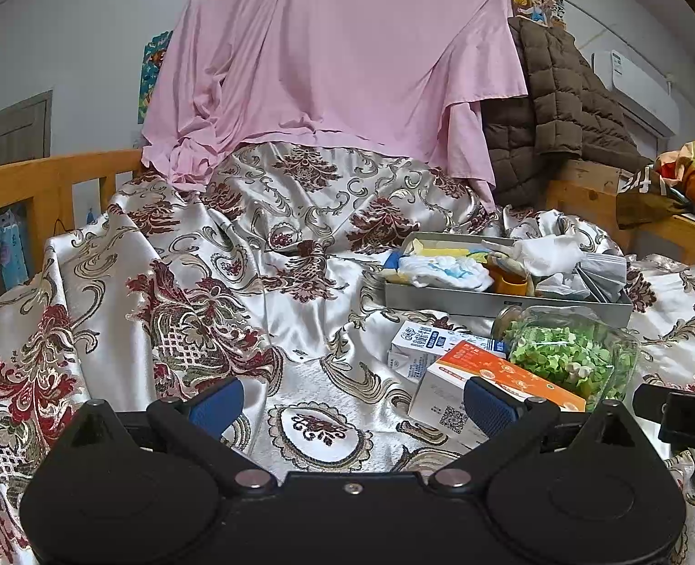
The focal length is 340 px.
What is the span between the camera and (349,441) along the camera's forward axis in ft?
0.634

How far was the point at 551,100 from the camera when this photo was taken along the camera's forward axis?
0.715 metres

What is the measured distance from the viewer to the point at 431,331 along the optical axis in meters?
0.347

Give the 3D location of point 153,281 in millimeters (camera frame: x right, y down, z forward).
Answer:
(-161, -2, 252)

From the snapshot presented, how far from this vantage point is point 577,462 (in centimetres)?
5.3

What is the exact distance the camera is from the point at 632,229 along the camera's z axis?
1.809ft

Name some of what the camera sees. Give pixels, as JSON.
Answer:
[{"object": "orange-and-white box", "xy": [501, 380]}]

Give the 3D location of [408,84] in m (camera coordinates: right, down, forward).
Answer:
(0.216, -0.719, 1.078)

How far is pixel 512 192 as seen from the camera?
878 millimetres

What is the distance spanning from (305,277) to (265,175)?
42.7cm

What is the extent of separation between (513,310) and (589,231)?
46.0 centimetres

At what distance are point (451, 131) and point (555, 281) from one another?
2.182 ft

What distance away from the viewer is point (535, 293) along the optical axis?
1.378 feet

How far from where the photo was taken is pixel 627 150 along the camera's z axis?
73.7cm

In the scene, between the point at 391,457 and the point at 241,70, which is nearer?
the point at 391,457

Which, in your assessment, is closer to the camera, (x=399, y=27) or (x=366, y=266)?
(x=366, y=266)

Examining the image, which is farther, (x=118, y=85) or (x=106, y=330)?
(x=118, y=85)

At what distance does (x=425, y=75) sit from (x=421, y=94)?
0.084 meters
